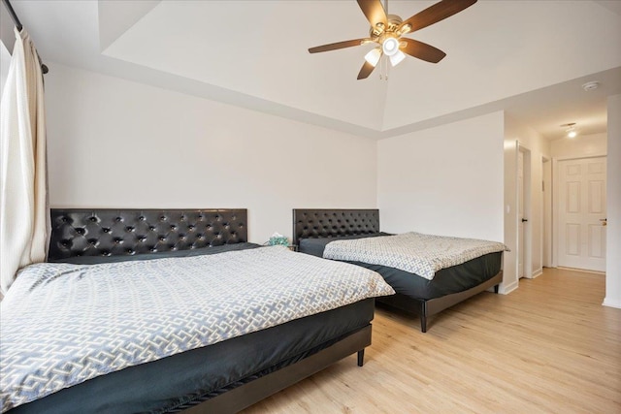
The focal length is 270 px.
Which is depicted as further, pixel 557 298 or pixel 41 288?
pixel 557 298

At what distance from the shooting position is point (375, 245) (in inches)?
128

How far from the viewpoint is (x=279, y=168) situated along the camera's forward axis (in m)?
3.98

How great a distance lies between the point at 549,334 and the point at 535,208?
296cm

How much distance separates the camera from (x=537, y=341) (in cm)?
240

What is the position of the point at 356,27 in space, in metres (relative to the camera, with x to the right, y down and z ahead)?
(0.54, -2.12, 3.17)

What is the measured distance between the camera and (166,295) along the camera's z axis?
1.41 meters

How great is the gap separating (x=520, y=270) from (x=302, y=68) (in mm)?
4665

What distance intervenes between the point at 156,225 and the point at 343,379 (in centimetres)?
237

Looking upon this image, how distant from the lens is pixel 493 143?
146 inches

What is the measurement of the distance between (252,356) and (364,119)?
12.7ft

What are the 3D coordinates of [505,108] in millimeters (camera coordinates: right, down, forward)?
(2570, -1307, 3545)

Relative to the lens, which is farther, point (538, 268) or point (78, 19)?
point (538, 268)

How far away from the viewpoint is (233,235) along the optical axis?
136 inches

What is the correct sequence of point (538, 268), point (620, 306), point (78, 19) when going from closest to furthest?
point (78, 19) → point (620, 306) → point (538, 268)

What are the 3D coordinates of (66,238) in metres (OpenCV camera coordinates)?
(-2.23, 0.29, 2.46)

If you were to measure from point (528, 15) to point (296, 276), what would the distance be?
3.40 m

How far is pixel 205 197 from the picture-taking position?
3299mm

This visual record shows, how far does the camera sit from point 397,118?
4.39m

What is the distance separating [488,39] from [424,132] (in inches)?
66.5

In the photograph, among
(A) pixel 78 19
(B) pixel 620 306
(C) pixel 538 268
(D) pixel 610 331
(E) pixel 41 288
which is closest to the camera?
(E) pixel 41 288

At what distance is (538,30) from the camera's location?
273 cm
